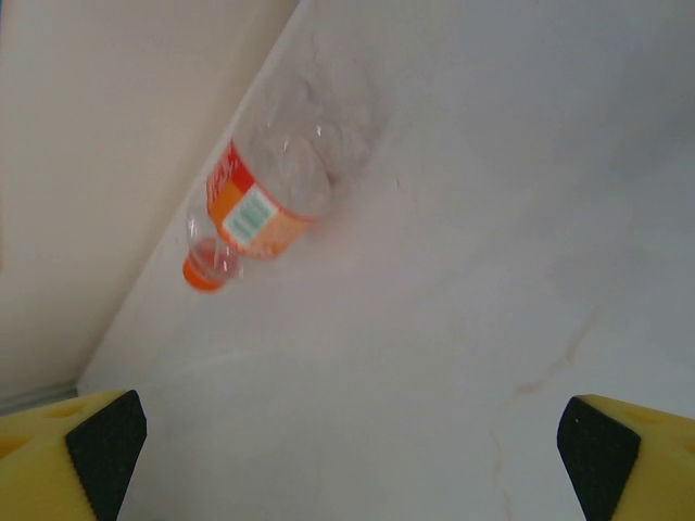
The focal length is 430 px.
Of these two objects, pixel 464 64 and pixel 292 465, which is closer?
pixel 464 64

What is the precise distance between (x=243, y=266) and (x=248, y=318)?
0.04 m

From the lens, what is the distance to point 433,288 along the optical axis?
19.5 cm

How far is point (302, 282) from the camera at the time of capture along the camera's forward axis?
0.26 meters

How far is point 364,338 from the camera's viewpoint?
227 mm

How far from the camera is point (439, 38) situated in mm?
180

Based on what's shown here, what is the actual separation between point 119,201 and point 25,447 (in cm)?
30.3

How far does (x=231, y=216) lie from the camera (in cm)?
20.5

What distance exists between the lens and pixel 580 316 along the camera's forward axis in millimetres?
154

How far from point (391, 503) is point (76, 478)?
0.19 meters

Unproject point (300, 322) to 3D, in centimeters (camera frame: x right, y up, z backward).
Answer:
(-2.8, -3.8, -26.2)

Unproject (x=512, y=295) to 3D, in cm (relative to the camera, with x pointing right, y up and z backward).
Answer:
(6.7, -1.4, -17.1)

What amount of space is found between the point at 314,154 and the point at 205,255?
11.4 centimetres

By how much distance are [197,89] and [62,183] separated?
116 mm

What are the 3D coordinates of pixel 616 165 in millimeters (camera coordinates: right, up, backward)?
(91, 32, -142)

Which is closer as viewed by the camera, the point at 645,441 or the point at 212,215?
the point at 645,441

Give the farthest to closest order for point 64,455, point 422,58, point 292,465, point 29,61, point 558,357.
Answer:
point 292,465, point 29,61, point 422,58, point 558,357, point 64,455

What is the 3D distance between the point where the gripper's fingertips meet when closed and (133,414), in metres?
0.05

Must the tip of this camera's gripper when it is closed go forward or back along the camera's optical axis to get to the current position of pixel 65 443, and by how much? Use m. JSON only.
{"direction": "back", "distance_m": 0.025}

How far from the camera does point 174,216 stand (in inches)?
14.31

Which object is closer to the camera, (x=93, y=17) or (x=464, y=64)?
(x=464, y=64)

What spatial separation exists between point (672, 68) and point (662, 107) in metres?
0.01

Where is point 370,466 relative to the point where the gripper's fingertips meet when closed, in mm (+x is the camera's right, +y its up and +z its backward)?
(13, -80, -140)

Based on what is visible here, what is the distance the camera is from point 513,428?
176 millimetres

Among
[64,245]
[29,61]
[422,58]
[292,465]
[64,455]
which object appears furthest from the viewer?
[64,245]

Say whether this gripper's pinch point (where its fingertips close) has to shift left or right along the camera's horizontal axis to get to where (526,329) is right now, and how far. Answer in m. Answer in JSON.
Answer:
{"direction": "right", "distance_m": 0.070}

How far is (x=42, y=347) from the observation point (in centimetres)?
50.4
